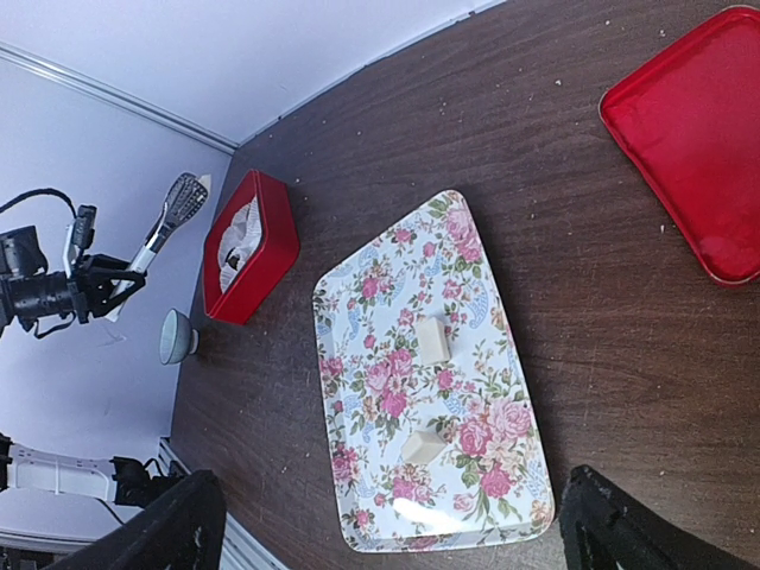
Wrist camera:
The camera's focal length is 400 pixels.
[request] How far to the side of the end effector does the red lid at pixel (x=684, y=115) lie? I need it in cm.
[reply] 22.1 right
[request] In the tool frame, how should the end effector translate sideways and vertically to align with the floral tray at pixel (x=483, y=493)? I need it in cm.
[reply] 7.1 right; 16.5 down
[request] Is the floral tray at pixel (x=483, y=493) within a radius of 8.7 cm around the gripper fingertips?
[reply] no
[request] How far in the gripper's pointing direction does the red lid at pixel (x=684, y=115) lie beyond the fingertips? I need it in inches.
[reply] 7.7
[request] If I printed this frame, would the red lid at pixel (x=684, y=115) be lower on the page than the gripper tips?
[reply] no
